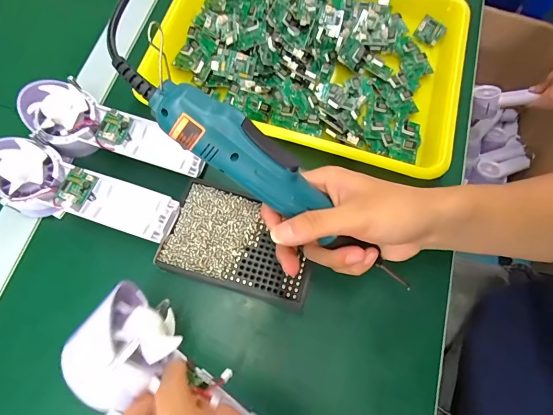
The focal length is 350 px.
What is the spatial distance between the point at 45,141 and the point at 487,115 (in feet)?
3.037

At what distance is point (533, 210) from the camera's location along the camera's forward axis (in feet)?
0.918

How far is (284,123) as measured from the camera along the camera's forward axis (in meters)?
0.376

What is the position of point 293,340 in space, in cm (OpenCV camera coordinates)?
(1.8, 13.7, 36.0)

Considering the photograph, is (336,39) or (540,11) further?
(540,11)

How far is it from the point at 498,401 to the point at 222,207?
1.058 feet

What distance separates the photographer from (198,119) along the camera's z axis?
8.86 inches

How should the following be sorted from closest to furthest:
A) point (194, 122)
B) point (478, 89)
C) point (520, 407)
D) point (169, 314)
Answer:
point (194, 122) < point (169, 314) < point (520, 407) < point (478, 89)

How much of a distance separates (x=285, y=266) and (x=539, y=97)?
2.916 ft

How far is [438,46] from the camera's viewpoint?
0.424m

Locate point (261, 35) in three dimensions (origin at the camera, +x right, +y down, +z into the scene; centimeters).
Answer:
(-1.5, -18.2, 37.2)

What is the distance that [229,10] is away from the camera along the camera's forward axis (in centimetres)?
42.3

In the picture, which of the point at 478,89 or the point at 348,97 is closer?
the point at 348,97

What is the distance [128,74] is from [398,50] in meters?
0.313

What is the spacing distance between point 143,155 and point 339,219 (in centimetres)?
20.5

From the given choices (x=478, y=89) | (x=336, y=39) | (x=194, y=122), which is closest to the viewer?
(x=194, y=122)

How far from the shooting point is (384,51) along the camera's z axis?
411mm

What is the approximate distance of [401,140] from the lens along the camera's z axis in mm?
369

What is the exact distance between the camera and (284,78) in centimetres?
38.6

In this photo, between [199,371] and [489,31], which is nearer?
[199,371]

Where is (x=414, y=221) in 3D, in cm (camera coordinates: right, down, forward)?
(9.7, 1.0, 24.7)

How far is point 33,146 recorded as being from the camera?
0.318 metres

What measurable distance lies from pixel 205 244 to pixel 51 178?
0.156 m
